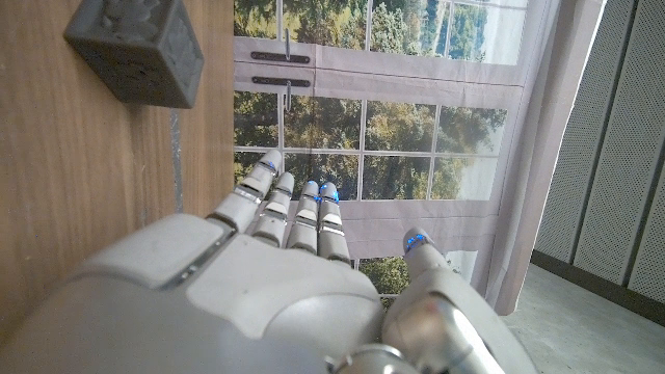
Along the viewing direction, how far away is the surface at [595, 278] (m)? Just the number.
1.075
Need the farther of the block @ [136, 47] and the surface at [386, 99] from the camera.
surface at [386, 99]
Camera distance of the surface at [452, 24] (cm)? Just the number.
55.7
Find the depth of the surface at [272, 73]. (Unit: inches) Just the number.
20.3
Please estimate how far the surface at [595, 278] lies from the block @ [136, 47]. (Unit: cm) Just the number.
167.6
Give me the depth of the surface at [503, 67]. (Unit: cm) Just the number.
59.6
